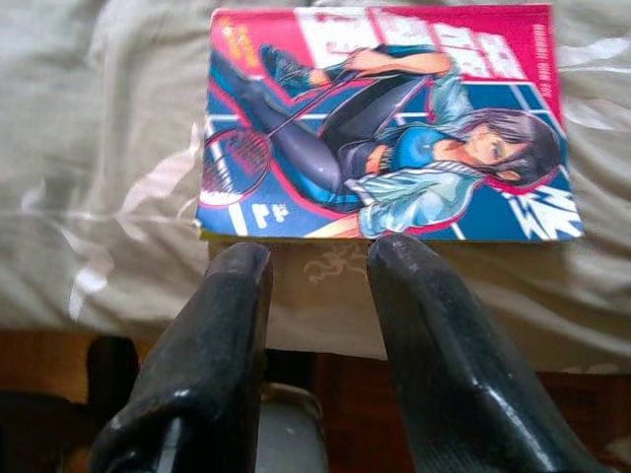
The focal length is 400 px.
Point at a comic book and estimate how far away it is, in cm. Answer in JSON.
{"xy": [360, 122], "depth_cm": 24.1}
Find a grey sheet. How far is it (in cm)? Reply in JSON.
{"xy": [104, 78], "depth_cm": 26.6}
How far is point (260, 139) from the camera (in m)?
0.244
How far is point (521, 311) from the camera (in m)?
0.248
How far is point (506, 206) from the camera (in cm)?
22.7
